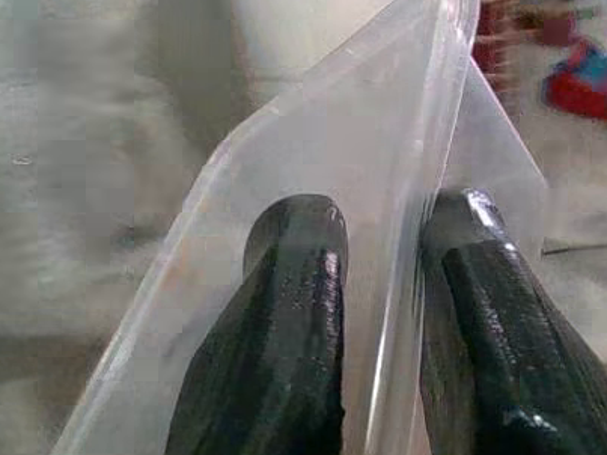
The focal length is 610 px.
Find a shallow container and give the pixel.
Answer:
(372,151)

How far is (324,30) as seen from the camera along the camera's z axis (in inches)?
29.64

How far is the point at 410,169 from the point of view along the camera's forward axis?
9.7 centimetres

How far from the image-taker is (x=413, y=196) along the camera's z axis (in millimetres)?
93

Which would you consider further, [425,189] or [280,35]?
[280,35]

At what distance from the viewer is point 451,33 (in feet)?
0.354

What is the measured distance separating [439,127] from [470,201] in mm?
19

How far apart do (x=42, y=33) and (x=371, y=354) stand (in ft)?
1.213

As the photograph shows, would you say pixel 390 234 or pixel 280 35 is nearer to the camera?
pixel 390 234

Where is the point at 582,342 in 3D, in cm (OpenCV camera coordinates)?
(3.0, 1.2, 6.6)

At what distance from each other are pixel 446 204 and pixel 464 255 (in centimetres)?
1.6

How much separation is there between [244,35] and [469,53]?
0.733 m

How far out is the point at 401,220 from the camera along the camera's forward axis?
0.300 feet

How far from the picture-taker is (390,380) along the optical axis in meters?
0.086

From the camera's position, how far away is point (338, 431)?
0.063 metres

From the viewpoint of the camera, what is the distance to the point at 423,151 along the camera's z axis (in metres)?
0.098

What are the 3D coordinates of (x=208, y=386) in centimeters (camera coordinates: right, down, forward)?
(-1.0, 1.6, 6.4)
